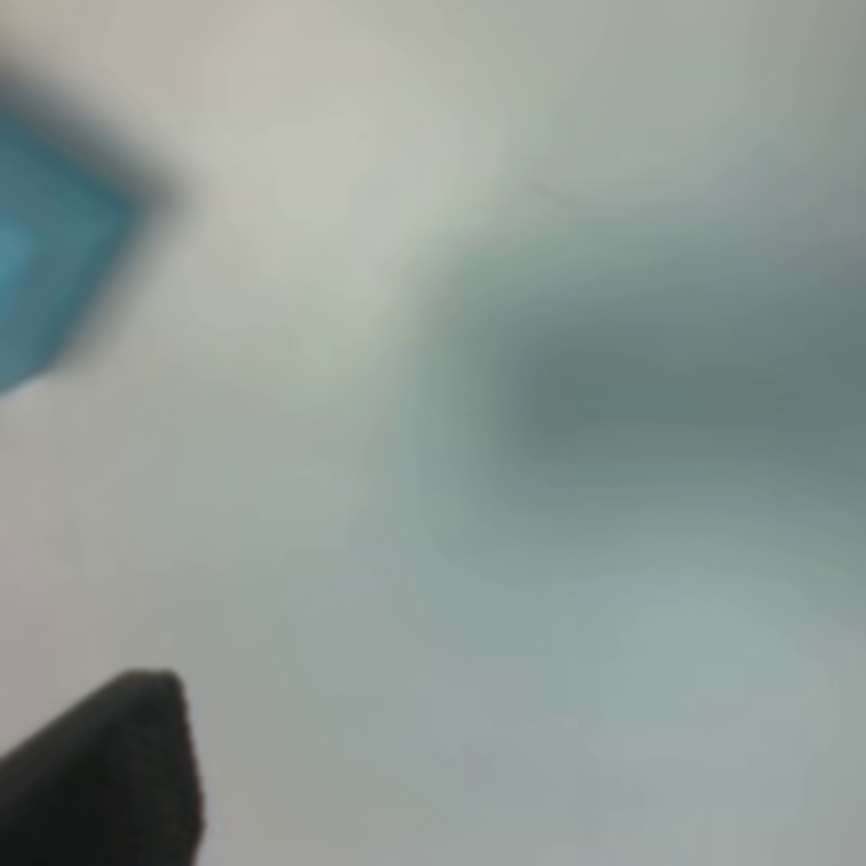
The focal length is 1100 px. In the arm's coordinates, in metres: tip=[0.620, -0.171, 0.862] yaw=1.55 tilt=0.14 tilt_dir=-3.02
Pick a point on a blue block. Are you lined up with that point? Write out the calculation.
Blue block: at (65, 217)
Spot straight below the gripper: (589, 483)
Offset right in the image ≈ -0.088 m
Offset up in the image ≈ 0.046 m
Image right, in the arm's axes = (cos(yaw), sin(yaw)) = (cos(1.55), sin(1.55)) = (0.021, 1.000)
Image up, in the arm's axes = (-sin(yaw), cos(yaw)) = (-1.000, 0.021)
Move = offset right * image right + offset up * image up = -0.088 * (0.021, 1.000) + 0.046 * (-1.000, 0.021) = (-0.048, -0.087) m
Goal = tip + move = (0.620, -0.171) + (-0.048, -0.087) = (0.572, -0.258) m
Length of the move = sqrt((-0.048)^2 + (-0.087)^2) = 0.099 m
Lined up (within 0.02 m)? 0.099 >= 0.02, so no
